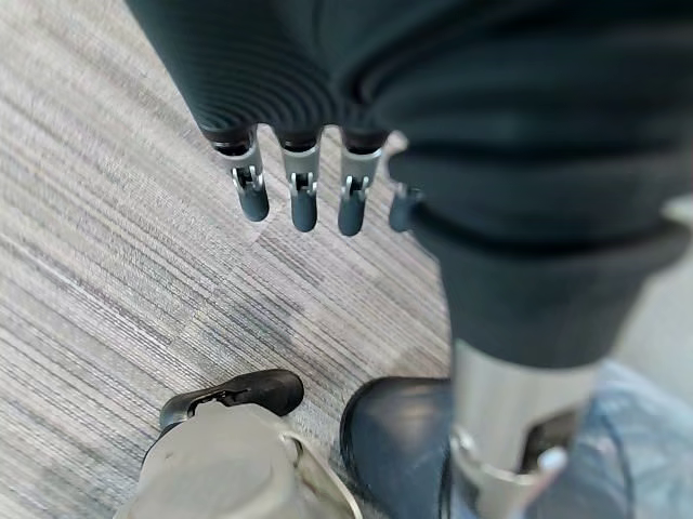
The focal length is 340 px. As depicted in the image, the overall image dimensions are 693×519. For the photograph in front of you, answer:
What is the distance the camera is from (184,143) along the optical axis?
48.8 centimetres

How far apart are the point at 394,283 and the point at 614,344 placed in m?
0.487

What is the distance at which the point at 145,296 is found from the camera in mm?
458

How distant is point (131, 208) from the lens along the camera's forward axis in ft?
1.518

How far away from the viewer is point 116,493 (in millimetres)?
440

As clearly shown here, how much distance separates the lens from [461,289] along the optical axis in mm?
61

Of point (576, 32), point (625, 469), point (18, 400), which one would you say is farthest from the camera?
point (18, 400)

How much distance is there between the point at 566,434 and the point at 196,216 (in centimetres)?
50.1

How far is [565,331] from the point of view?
57 mm

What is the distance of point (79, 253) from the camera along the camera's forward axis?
44.2 cm

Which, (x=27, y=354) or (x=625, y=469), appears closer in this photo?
(x=625, y=469)

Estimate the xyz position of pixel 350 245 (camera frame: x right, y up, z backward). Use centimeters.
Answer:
(-0.6, 5.3, -53.5)

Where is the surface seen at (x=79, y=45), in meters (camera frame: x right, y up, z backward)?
(-0.376, 0.321, -0.461)

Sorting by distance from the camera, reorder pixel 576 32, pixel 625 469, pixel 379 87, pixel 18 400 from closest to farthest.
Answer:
pixel 576 32, pixel 379 87, pixel 625 469, pixel 18 400

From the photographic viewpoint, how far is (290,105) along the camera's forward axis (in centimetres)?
7.9

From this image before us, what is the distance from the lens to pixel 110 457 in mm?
441

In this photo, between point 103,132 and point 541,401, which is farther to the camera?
point 103,132

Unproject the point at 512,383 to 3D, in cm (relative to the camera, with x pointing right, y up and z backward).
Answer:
(3.0, -2.0, -6.5)

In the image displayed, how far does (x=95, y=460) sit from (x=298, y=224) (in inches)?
18.30

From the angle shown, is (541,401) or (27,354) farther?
(27,354)

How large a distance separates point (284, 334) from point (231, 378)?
3.72 inches

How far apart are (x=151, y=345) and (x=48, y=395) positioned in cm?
13.1
